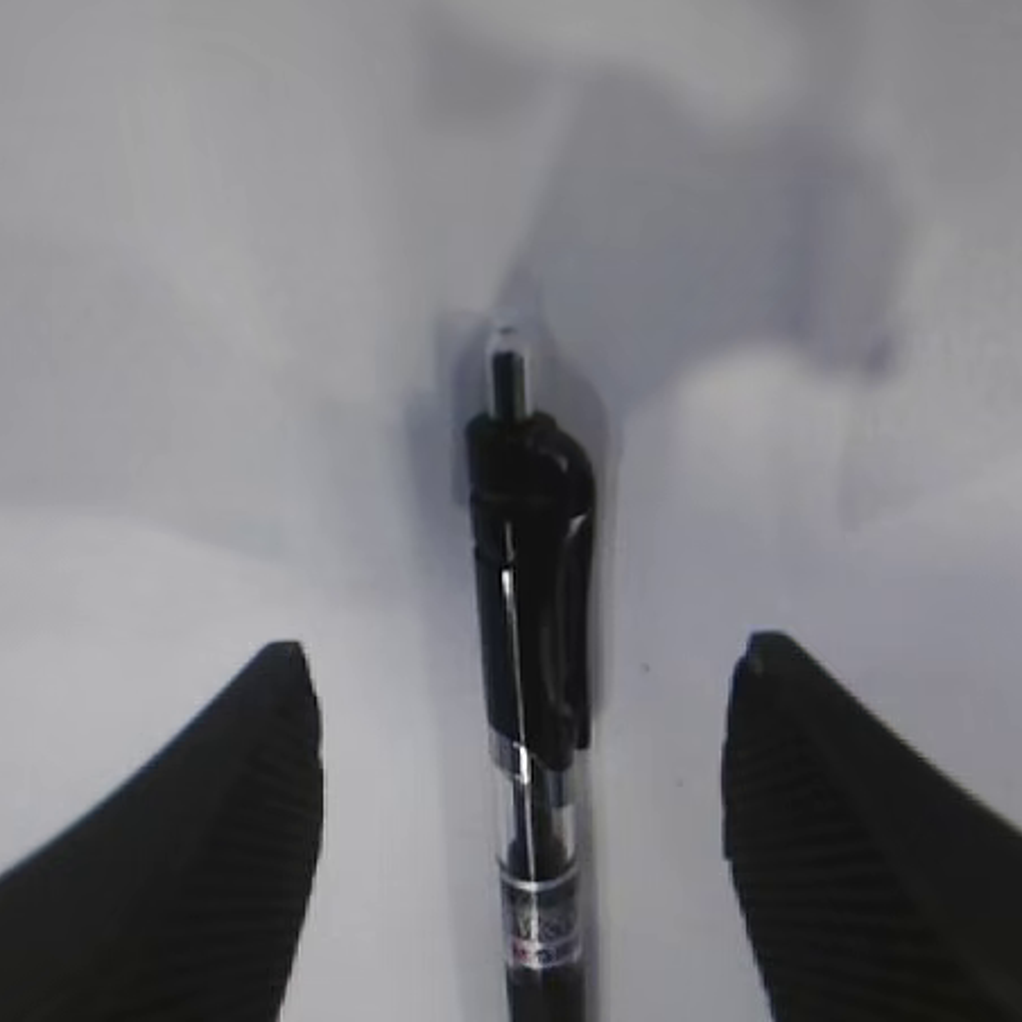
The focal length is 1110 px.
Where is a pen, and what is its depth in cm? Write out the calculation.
Pixel: (537, 686)
Endpoints: (482, 678), (590, 671)
Apparent span = sqrt((590 - 482)^2 + (678 - 671)^2) = 108 px
True span: about 1.5 cm
Distance = focal length * true span / apparent span = 1110 * 1.5 / 108 = 15.4 cm
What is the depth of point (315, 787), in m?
0.115
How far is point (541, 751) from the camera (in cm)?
14.9
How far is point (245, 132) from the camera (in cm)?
13.2
